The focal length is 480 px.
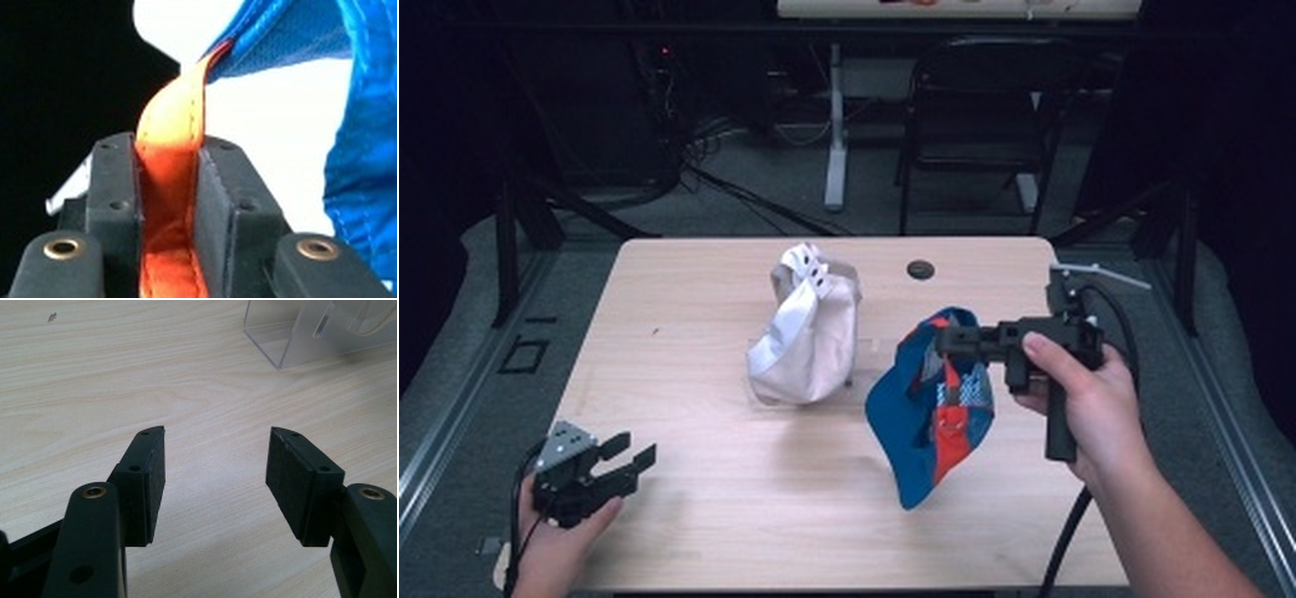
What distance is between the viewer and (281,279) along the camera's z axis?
0.234 ft

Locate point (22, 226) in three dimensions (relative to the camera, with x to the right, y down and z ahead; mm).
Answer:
(-462, 204, 1212)

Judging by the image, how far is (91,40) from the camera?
124.3 cm

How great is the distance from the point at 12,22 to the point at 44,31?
0.085 metres

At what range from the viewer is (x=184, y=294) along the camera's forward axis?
0.111m

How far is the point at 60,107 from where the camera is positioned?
1.220m

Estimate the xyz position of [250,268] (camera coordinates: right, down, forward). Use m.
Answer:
(0.008, 0.019, 0.080)

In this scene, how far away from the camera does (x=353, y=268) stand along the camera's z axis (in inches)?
2.74

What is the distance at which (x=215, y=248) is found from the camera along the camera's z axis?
0.087 metres

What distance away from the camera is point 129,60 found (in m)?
1.302

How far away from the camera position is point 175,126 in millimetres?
110

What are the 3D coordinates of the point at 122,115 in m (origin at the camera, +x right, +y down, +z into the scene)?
(-0.212, -0.091, 1.310)

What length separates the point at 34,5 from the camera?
45.37 inches
